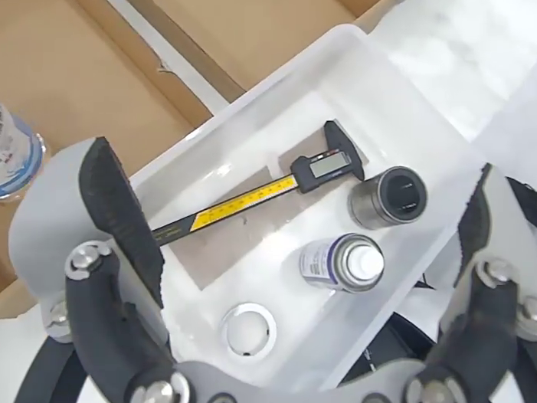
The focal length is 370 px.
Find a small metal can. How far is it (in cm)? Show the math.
Location: (349, 263)
Opposite edges: (341, 235), (341, 289)
Span in pixels = 289 - 235 = 54 px
Actual span: about 3.8 cm
Distance from the camera = focal length * actual span / span in pixels = 370 * 3.8 / 54 = 26.0 cm
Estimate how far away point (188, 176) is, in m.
0.33
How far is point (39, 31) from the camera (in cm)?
35.5
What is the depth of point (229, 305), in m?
0.33
